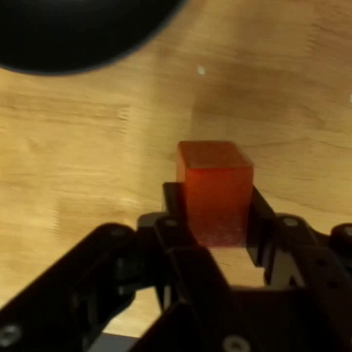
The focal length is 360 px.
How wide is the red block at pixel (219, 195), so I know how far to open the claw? Something like 2.8 centimetres.
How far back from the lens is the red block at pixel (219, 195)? Depth: 14.6 centimetres.
